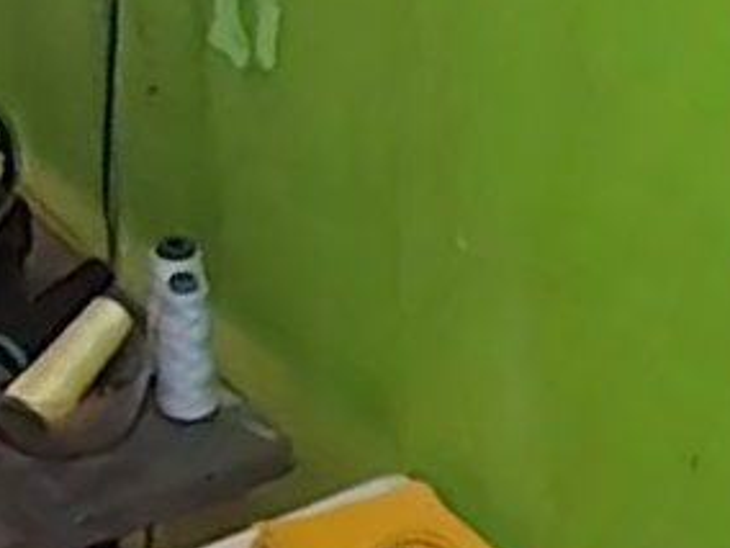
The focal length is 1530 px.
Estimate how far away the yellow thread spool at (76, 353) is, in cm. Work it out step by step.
Endpoints: (129, 310), (26, 413)
Real size ≈ 10.7 cm
Size in the image = √((129 - 26)² + (413 - 310)²) = 146 px
Depth = focal length · real size / size in the image = 1530 · 10.7 / 146 = 112.1 cm
